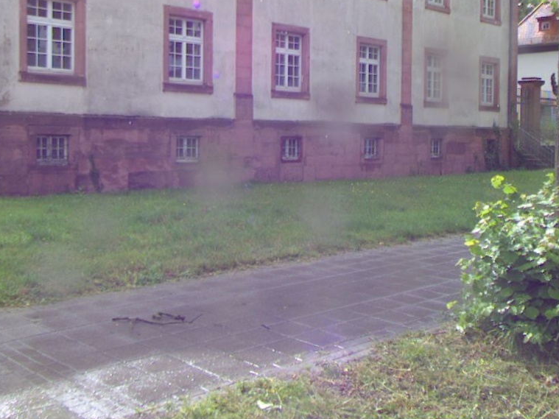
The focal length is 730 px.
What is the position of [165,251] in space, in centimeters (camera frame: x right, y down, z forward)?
(-125, 44, 793)

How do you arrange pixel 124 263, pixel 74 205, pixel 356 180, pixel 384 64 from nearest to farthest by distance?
1. pixel 124 263
2. pixel 74 205
3. pixel 356 180
4. pixel 384 64

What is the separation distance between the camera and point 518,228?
5116 millimetres

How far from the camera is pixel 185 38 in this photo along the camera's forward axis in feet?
59.5

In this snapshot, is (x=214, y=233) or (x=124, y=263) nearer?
(x=124, y=263)

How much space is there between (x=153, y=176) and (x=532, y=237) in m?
13.4

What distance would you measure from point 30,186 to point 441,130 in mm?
15777

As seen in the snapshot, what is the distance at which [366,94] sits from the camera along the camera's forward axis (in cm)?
2345

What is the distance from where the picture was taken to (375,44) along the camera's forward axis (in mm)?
23600

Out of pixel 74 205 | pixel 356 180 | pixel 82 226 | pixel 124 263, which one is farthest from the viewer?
pixel 356 180

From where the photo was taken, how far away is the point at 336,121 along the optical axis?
2217cm

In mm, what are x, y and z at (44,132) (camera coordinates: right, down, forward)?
(-5055, -1590, 15367)

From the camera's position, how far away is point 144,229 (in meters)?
9.17

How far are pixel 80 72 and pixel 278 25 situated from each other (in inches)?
254

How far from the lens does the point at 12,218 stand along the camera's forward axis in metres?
9.30

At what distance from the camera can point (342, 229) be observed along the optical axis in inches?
388

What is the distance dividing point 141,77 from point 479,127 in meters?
15.4

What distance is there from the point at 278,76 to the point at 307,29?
264 centimetres

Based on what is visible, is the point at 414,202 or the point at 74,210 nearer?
the point at 74,210

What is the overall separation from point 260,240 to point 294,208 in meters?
2.88

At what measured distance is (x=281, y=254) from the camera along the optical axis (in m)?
8.27

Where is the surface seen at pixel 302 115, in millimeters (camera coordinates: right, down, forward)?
(638, -2613, 21167)

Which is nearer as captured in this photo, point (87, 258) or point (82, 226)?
point (87, 258)
